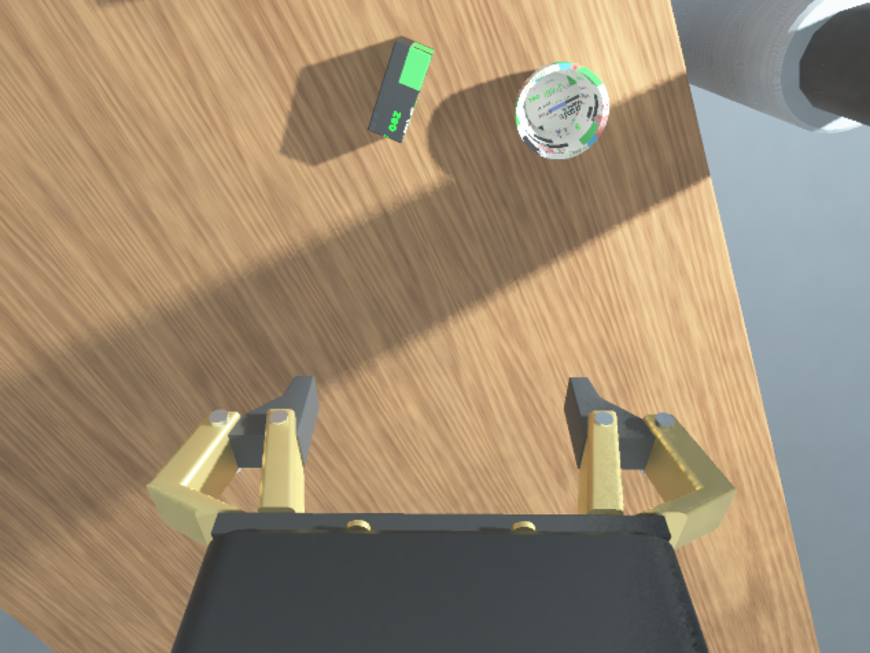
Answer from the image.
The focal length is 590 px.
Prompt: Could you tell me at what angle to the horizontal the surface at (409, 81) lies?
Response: around 0°

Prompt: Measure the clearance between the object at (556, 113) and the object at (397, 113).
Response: around 0.059 m

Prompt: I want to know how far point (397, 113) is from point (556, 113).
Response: around 0.113 m

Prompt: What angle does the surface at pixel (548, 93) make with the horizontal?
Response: around 0°

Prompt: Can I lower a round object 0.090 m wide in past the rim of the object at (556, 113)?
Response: no

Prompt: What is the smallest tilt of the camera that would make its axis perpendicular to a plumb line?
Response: around 60°

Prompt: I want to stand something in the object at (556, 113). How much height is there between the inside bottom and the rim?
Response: around 0.039 m

